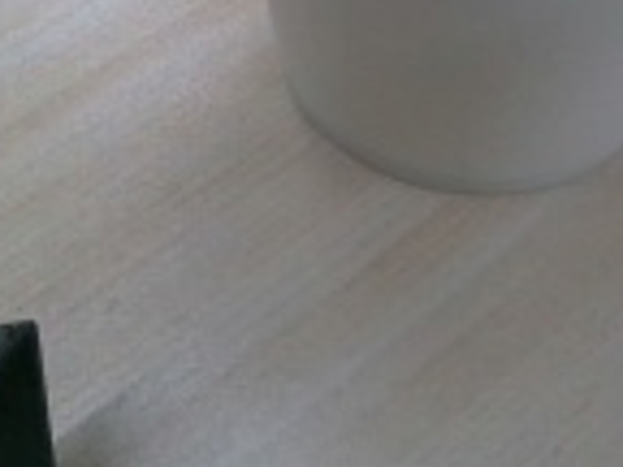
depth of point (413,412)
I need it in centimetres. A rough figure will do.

Close to 10cm.

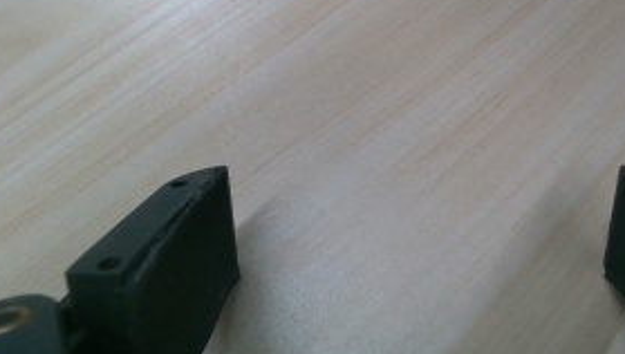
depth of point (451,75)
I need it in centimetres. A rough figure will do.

Close to 12cm.

